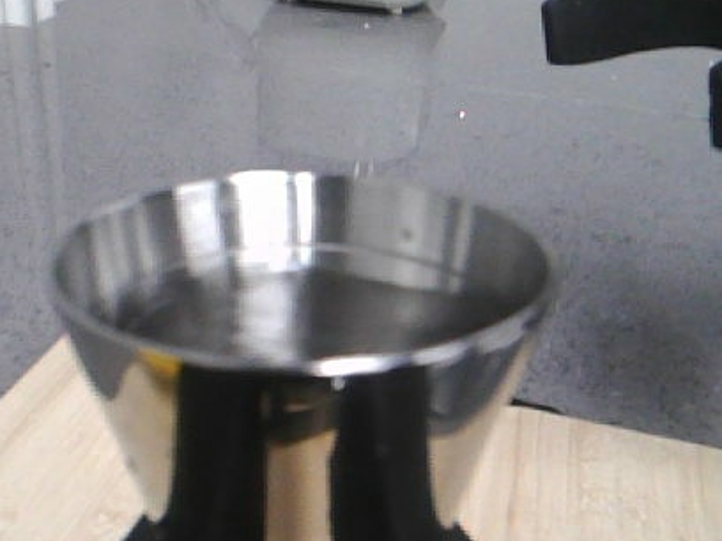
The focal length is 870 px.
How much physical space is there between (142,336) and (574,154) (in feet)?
1.90

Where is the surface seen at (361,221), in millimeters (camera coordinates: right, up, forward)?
(0, 6, 103)

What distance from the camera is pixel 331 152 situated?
1.954 feet

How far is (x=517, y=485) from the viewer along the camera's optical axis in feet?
0.95

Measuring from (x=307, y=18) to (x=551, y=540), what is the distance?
2.487 feet

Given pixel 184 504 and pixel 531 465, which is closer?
pixel 184 504

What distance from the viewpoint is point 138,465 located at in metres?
0.08

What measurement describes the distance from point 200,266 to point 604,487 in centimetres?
23.0

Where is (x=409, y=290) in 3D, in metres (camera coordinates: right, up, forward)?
(0.006, -0.002, 0.101)

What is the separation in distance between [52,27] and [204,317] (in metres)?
0.80

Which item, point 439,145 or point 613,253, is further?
point 439,145

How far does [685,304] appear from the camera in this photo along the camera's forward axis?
453 mm

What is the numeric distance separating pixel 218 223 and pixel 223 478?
0.126ft

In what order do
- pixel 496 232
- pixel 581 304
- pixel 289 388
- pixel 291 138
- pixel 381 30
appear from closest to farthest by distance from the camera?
1. pixel 289 388
2. pixel 496 232
3. pixel 581 304
4. pixel 291 138
5. pixel 381 30

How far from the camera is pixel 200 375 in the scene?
62 millimetres

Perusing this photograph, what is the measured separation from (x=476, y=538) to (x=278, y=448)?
0.713ft

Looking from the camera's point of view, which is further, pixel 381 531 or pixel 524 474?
pixel 524 474

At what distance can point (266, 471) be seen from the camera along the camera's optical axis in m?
0.07

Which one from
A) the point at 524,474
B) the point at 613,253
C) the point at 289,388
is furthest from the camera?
the point at 613,253

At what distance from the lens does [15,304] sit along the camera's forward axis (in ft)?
1.27

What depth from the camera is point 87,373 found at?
7.4 centimetres

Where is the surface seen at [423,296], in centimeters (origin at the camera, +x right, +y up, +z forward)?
(0.7, -0.3, 10.0)

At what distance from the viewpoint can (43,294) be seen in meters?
0.40
